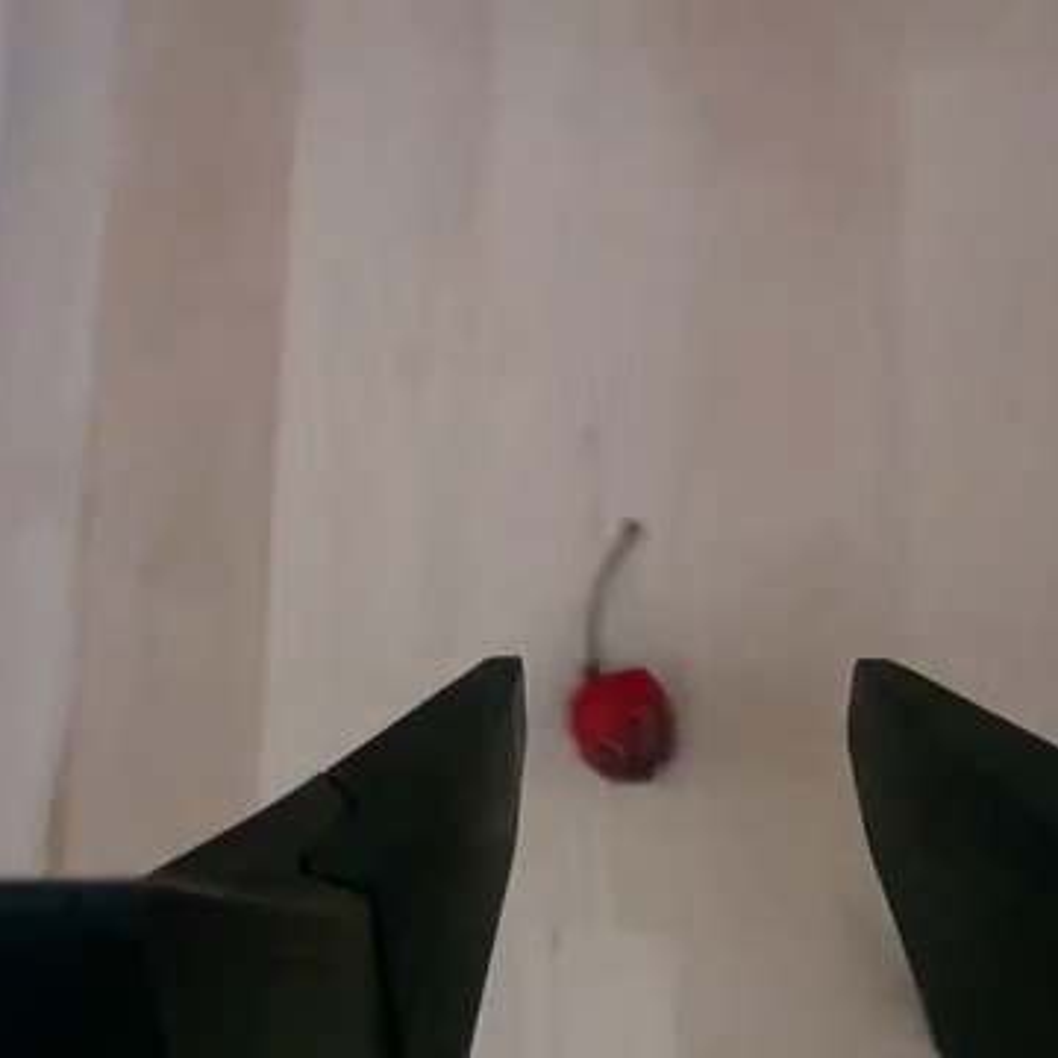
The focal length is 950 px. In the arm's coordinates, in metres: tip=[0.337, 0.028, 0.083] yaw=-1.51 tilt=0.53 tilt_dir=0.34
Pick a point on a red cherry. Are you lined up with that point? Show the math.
Red cherry: pixel (621, 721)
Going straight down, the gripper lands at: (728, 698)
Error right in the image ≈ -0.020 m
Error up in the image ≈ -0.004 m
Image right, in the arm's axes = (cos(yaw), sin(yaw)) = (cos(-1.51), sin(-1.51)) = (0.061, -0.998)
Image up, in the arm's axes = (-sin(yaw), cos(yaw)) = (0.998, 0.061)
Move = error right × image right + error up × image up = -0.020 × (0.061, -0.998) + (-0.004) × (0.998, 0.061) = (-0.005, 0.020) m
New position = tip + move = (0.337, 0.028) + (-0.005, 0.020) = (0.332, 0.048) m
Length of the move = √((-0.005)² + 0.020²) = 0.021 m
Lined up (within 0.02 m)? 0.021 ≥ 0.02, so no
